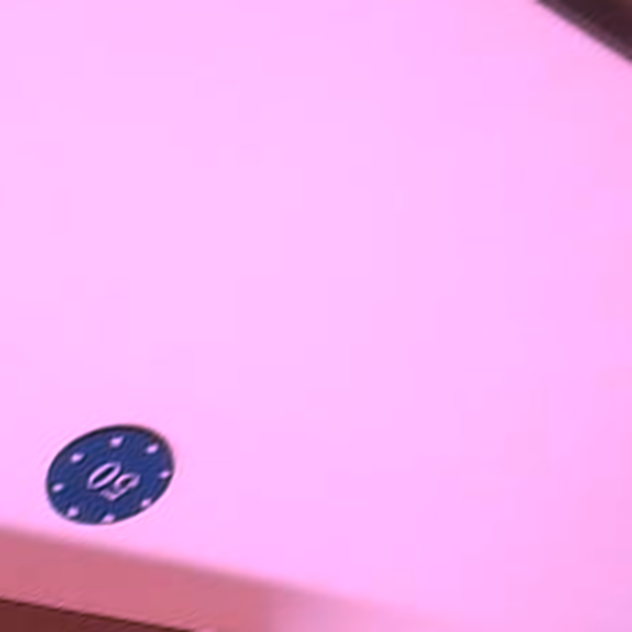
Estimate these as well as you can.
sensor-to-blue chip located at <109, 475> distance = 0.38 m
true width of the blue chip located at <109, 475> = 0.04 m
